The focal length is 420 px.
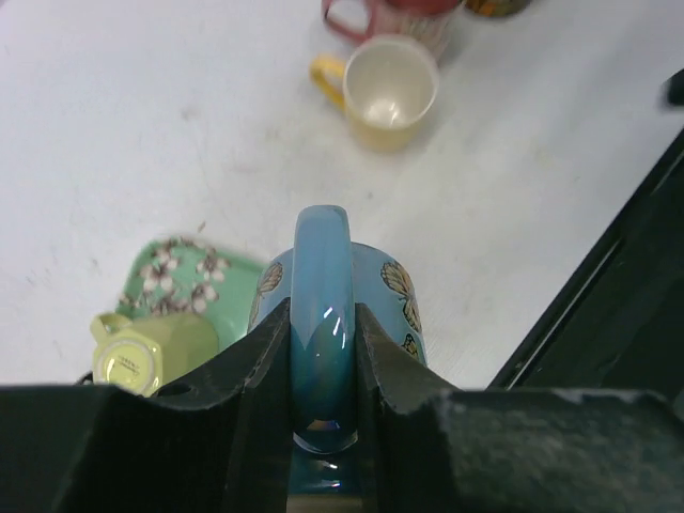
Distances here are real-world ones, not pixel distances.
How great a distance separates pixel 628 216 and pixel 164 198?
50.1cm

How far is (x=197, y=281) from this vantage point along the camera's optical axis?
446 millimetres

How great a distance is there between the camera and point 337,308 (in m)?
0.120

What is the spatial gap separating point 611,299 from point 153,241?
492mm

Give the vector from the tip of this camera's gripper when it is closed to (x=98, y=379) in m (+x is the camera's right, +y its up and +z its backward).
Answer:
(-0.187, -0.077, -0.182)

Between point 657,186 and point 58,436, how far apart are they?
1.830ft

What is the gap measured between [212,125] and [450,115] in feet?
0.857

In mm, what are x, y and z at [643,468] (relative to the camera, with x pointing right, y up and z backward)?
(22, -15, -30)

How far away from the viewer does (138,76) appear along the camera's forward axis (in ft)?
1.533

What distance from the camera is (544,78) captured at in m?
0.456

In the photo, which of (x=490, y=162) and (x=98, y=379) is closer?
(x=98, y=379)

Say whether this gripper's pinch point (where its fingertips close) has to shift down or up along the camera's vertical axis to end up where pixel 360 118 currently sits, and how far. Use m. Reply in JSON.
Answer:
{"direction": "up", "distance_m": 0.145}

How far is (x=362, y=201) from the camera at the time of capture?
0.452 m

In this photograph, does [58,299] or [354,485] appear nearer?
[354,485]

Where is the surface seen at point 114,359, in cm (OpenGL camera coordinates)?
(-18.0, -7.9, -33.3)

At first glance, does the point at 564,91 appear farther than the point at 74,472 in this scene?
Yes

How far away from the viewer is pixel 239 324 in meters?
0.442

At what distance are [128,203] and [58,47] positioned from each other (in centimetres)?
20.1

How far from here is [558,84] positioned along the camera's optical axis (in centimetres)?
45.5

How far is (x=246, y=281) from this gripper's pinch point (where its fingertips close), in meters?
0.310

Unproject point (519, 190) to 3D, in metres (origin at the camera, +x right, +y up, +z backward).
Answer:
(0.193, 0.076, -0.448)

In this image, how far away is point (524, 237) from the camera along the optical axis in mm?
445

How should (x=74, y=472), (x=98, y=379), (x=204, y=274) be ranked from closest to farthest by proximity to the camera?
(x=74, y=472)
(x=98, y=379)
(x=204, y=274)

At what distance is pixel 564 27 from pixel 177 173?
1.497 ft

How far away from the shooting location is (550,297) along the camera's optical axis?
1.442 feet

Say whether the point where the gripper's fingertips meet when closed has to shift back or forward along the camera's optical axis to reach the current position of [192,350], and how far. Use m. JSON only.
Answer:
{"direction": "forward", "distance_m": 0.229}

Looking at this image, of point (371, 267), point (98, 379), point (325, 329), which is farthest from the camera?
point (98, 379)
